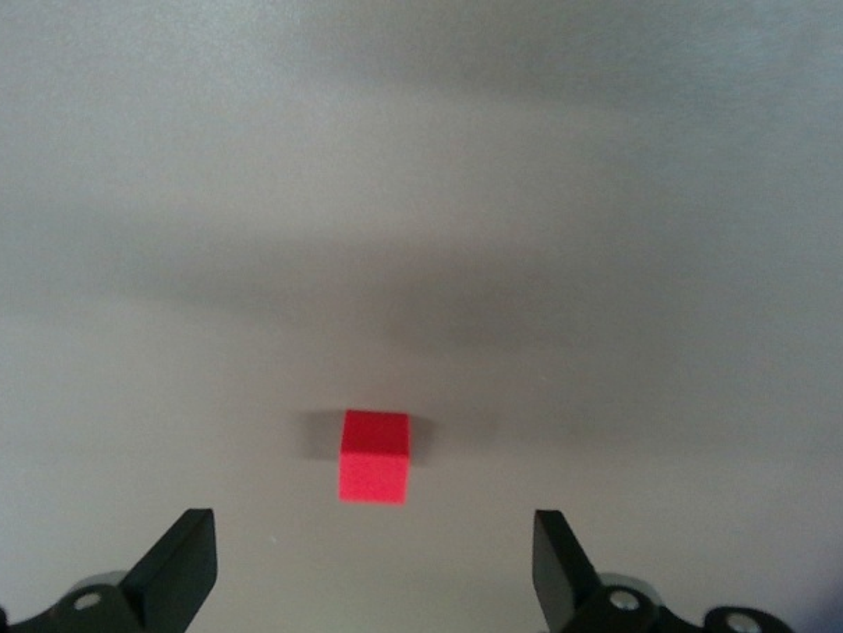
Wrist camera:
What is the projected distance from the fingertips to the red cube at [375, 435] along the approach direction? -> About 4.2 inches
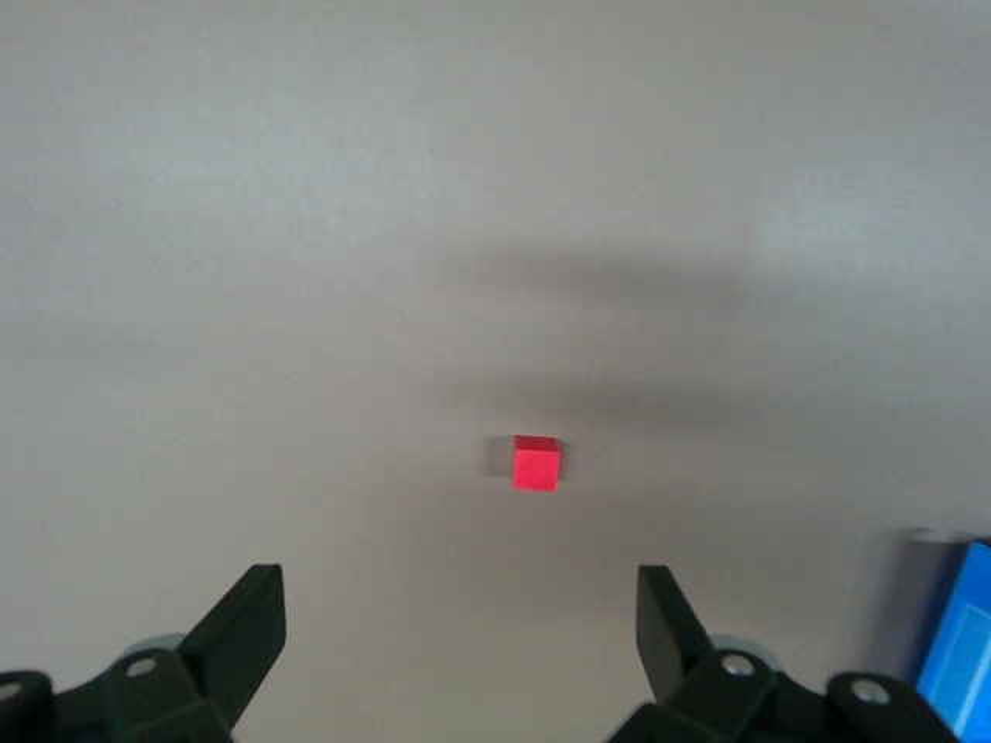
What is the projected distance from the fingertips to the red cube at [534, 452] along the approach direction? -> About 12.3 inches
